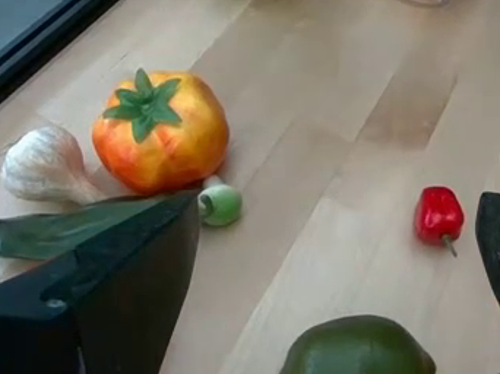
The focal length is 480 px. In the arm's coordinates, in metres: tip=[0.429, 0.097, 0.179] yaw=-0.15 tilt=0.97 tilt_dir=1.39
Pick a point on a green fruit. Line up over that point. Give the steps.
Green fruit: pixel (355, 352)
Spot straight below the gripper: (311, 346)
Error right in the image ≈ 0.021 m
Error up in the image ≈ -0.004 m
Image right, in the arm's axes = (cos(yaw), sin(yaw)) = (cos(-0.15), sin(-0.15)) = (0.989, -0.149)
Image up, in the arm's axes = (-sin(yaw), cos(yaw)) = (0.149, 0.989)
Move = error right · image right + error up · image up = 0.021 · (0.989, -0.149) + (-0.004) · (0.149, 0.989) = (0.020, -0.007) m
Goal = tip + move = (0.429, 0.097) + (0.020, -0.007) = (0.449, 0.090) m
Length of the move = √(0.020² + (-0.007)²) = 0.021 m
Lined up already (within 0.02 m)? 0.021 ≥ 0.02, so no
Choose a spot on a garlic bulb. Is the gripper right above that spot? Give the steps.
Garlic bulb: pixel (43, 174)
Spot straight below the gripper: (311, 346)
Error right in the image ≈ -0.159 m
Error up in the image ≈ 0.094 m
Image right, in the arm's axes = (cos(yaw), sin(yaw)) = (cos(-0.15), sin(-0.15)) = (0.989, -0.149)
Image up, in the arm's axes = (-sin(yaw), cos(yaw)) = (0.149, 0.989)
Move = error right · image right + error up · image up = -0.159 · (0.989, -0.149) + 0.094 · (0.149, 0.989) = (-0.143, 0.117) m
Goal = tip + move = (0.429, 0.097) + (-0.143, 0.117) = (0.286, 0.214) m
Length of the move = √((-0.143)² + 0.117²) = 0.185 m
Lined up (within 0.02 m)? 0.185 ≥ 0.02, so no
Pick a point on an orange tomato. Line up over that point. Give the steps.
Orange tomato: pixel (160, 135)
Spot straight below the gripper: (311, 346)
Error right in the image ≈ -0.086 m
Error up in the image ≈ 0.107 m
Image right, in the arm's axes = (cos(yaw), sin(yaw)) = (cos(-0.15), sin(-0.15)) = (0.989, -0.149)
Image up, in the arm's axes = (-sin(yaw), cos(yaw)) = (0.149, 0.989)
Move = error right · image right + error up · image up = -0.086 · (0.989, -0.149) + 0.107 · (0.149, 0.989) = (-0.069, 0.119) m
Goal = tip + move = (0.429, 0.097) + (-0.069, 0.119) = (0.360, 0.216) m
Length of the move = √((-0.069)² + 0.119²) = 0.138 m
Lined up already (within 0.02 m)? 0.138 ≥ 0.02, so no
